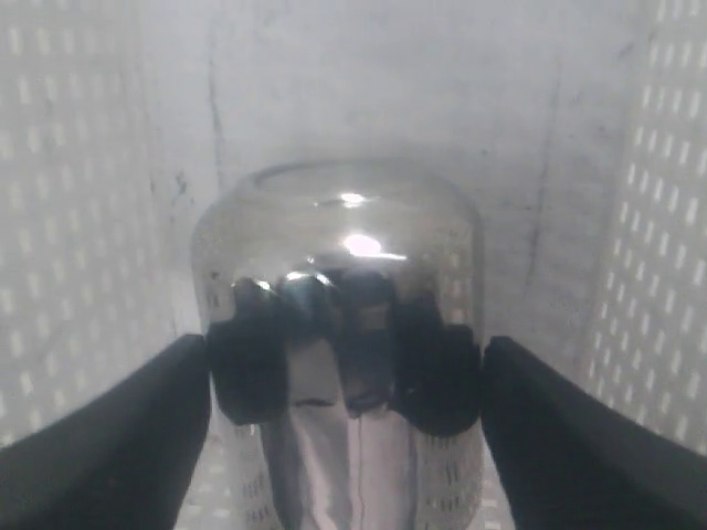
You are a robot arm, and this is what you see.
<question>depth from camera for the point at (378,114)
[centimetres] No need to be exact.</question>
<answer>16 cm.</answer>
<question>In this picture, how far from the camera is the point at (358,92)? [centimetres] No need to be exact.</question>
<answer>16 cm.</answer>
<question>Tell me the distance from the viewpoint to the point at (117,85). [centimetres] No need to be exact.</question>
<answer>16 cm.</answer>
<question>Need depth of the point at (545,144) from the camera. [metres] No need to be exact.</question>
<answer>0.16 m.</answer>
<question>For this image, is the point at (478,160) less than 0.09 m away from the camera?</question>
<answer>No.</answer>
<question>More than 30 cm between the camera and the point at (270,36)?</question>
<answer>No.</answer>
